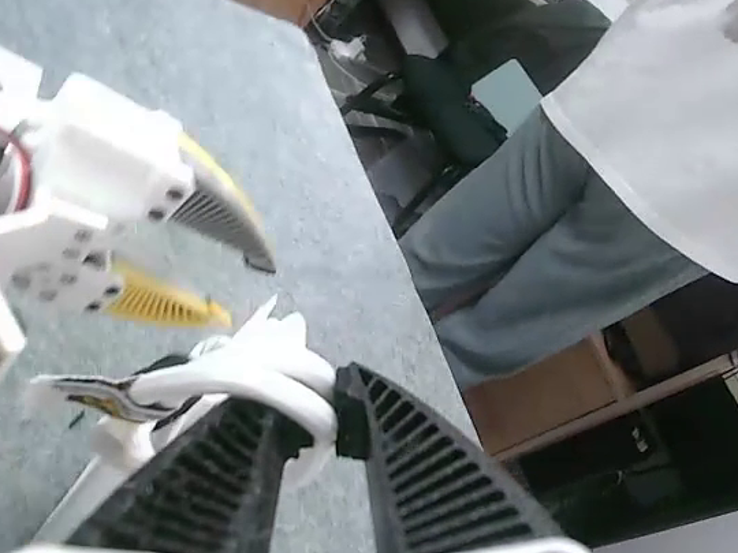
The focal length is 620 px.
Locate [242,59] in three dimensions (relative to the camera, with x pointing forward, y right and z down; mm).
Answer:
(719, -146, -252)

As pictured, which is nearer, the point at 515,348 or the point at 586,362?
the point at 515,348

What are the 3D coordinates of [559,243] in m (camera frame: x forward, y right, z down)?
(0.969, 0.297, -0.051)

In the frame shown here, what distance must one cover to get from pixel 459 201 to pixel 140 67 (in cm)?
60.3

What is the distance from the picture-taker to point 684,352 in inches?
52.32

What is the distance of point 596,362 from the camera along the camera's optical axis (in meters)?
1.365

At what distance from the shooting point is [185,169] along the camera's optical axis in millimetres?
230

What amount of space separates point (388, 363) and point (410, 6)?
7.150 feet

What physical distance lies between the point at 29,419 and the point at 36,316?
0.069 m

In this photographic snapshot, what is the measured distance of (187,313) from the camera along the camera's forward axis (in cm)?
30.2

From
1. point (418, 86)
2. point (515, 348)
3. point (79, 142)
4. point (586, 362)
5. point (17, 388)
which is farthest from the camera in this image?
point (418, 86)

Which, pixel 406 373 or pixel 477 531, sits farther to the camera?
pixel 406 373

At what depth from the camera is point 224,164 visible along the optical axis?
601mm

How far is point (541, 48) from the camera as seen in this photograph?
1855mm

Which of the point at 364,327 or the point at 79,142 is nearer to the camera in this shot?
the point at 79,142

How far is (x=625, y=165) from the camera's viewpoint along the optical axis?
84.6 centimetres

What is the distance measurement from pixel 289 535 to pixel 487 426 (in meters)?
1.189

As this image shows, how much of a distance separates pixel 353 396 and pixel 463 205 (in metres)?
0.956

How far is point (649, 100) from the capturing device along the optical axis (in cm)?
81.6

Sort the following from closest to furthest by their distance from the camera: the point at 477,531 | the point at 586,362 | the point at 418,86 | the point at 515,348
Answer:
the point at 477,531
the point at 515,348
the point at 586,362
the point at 418,86

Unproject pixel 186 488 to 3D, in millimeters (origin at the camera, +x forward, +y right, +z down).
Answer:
(94, -28, 32)

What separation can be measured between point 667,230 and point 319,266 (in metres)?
0.499

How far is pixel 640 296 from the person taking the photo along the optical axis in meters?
0.955
